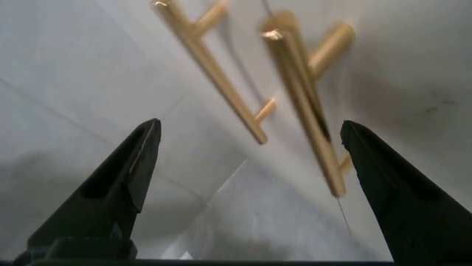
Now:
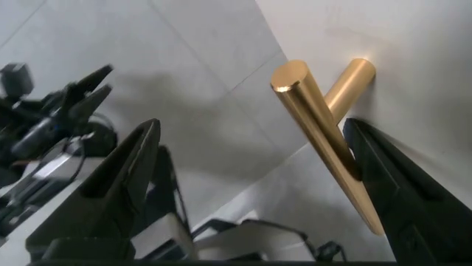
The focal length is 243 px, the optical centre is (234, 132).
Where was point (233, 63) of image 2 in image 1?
[126, 127]
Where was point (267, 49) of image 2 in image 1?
[160, 106]
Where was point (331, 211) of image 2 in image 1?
[258, 249]
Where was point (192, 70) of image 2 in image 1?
[77, 142]
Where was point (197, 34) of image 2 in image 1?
[73, 105]
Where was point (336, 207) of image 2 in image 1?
[262, 244]
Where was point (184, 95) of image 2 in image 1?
[73, 170]
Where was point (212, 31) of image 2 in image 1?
[92, 99]
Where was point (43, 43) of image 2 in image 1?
out of view
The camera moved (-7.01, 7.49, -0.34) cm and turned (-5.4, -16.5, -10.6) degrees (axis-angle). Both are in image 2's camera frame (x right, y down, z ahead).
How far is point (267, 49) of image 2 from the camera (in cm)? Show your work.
Match in image 1: (160, 106)
Lens distortion: small
With the camera's turn undone = (160, 106) rotated by (5.4, 16.5, 10.6) degrees = (239, 78)
Parallax in y = 78 − 49 = 29 px
Pixels from centre = 78 − 132 = -54 px
Depth = (focal length × move down − pixels from centre × move ahead) / parallax = (243 × 7.49 − (-54) × (-0.34)) / 29 = (1820.07 − 18.36) / 29 = 1801.71 / 29 = 62.1 cm
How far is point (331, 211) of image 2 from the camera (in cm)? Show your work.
Match in image 1: (258, 249)
Lens distortion: small
With the camera's turn undone = (258, 249) rotated by (5.4, 16.5, 10.6) degrees = (309, 237)
Parallax in y = 237 − 211 = 26 px
Pixels from centre = 237 − 132 = 105 px
Depth = (focal length × move down − pixels from centre × move ahead) / parallax = (243 × 7.49 − 105 × (-0.34)) / 26 = (1820.07 − (-35.7)) / 26 = 1855.77 / 26 = 71.4 cm
